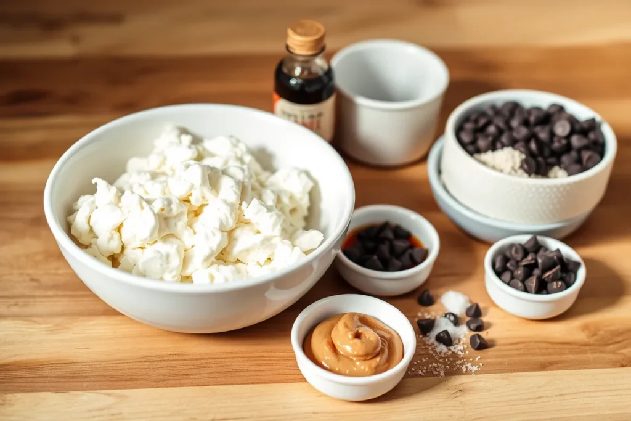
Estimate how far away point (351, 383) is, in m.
0.609
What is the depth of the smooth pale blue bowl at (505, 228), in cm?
71.4
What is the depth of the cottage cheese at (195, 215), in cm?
62.4
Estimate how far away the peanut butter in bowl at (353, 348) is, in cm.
60.3
